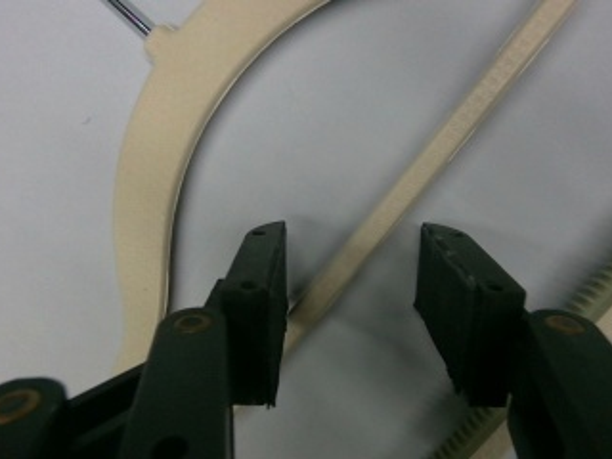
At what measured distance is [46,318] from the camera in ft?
0.397

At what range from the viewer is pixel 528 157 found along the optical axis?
0.101 metres

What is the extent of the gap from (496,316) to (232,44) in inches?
3.45

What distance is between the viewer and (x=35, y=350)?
12.3 centimetres

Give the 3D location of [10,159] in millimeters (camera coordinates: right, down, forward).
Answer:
(-81, -19, 116)

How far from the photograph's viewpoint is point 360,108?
10.4 centimetres

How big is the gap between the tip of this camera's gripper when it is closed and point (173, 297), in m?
0.051

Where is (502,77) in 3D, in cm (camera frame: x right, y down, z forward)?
(4.7, -3.7, 9.9)

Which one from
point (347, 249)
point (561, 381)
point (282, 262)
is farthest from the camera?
point (347, 249)

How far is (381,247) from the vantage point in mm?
108

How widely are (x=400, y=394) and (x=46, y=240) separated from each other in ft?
0.351

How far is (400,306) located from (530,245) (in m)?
0.036

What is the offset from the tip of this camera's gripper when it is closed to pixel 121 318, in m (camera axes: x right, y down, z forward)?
(-0.064, 0.019, 0.007)

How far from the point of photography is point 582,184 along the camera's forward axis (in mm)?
100

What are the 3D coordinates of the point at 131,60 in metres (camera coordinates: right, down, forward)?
(-0.045, -0.044, 0.109)

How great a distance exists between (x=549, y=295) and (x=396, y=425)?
0.053 metres

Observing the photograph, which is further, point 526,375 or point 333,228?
point 333,228

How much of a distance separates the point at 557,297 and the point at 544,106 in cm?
4.8

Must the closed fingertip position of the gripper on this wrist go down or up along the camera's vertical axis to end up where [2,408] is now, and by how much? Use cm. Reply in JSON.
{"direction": "down", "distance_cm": 1.7}

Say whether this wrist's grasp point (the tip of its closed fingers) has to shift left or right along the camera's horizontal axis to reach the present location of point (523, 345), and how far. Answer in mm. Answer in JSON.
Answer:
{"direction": "right", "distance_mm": 21}

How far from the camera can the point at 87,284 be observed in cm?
11.8

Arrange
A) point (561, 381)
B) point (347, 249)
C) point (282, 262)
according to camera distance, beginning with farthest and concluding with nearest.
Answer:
point (347, 249)
point (282, 262)
point (561, 381)

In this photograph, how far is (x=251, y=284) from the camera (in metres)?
0.072

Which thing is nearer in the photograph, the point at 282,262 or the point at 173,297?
the point at 282,262

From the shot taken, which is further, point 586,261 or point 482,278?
point 586,261

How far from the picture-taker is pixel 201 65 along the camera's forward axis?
10.7cm
